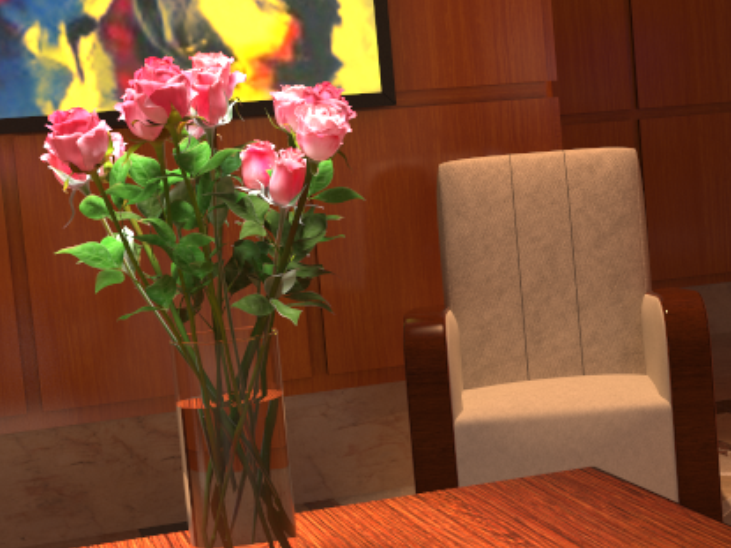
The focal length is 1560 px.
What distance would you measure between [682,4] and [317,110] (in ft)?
19.2

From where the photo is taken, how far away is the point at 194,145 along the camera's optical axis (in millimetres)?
1728

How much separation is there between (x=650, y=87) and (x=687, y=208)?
594 mm

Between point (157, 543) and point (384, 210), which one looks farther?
point (384, 210)

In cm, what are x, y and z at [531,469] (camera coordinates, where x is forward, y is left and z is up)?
(371, -40, -47)

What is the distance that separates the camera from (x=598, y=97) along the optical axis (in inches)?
278

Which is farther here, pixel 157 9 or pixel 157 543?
pixel 157 9

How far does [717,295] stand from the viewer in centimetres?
732

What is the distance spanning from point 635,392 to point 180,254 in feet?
7.55

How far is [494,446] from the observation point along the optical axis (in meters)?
3.72

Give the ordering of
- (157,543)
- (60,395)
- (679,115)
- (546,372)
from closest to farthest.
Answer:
(157,543) → (546,372) → (60,395) → (679,115)

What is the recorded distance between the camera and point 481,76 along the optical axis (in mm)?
4618

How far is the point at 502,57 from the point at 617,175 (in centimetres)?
69

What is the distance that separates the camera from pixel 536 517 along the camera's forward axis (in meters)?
1.96

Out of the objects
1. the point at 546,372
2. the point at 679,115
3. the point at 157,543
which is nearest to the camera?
the point at 157,543

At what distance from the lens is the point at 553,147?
15.5 feet

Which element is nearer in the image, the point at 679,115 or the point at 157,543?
the point at 157,543

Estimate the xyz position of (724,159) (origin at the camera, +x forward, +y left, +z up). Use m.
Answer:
(7.24, -1.69, 0.54)

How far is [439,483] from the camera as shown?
12.3ft

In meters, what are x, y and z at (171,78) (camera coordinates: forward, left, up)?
(1.57, 0.19, 0.19)

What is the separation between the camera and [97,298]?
14.4 feet

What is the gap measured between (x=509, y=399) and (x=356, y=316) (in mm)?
871

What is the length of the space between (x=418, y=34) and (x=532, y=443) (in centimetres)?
142
